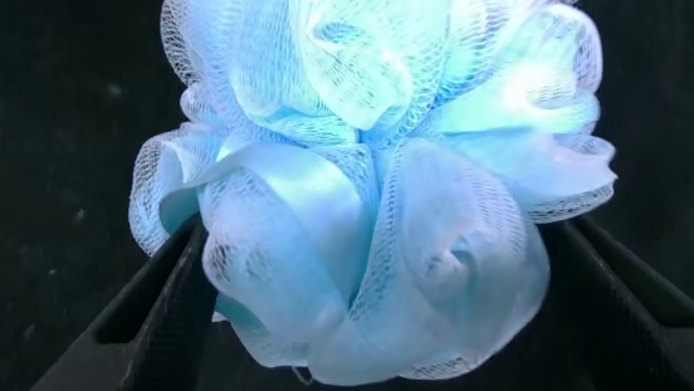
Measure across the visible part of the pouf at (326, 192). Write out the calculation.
Real size ≈ 12.4 cm
Opposite edges: (131, 192), (612, 192)
Apparent size = 612 − 131 = 481 px
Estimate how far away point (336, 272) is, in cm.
8.0
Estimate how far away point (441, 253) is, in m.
0.07
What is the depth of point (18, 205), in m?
0.15
